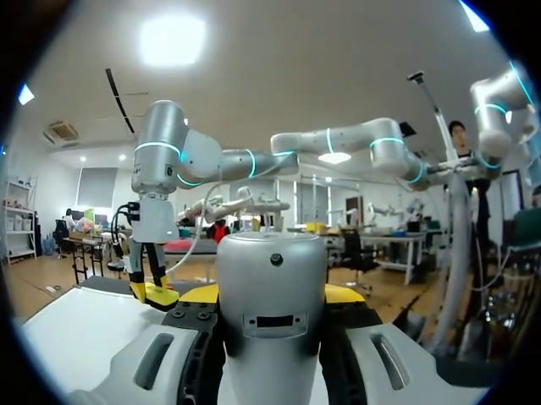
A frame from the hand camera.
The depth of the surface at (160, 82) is 61.4 inches.
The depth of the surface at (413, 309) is 47.8 inches.
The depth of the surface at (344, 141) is 21.5 inches.
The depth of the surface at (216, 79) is 68.3 inches.
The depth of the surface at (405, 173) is 19.8 inches.
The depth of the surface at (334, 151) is 23.2 inches.
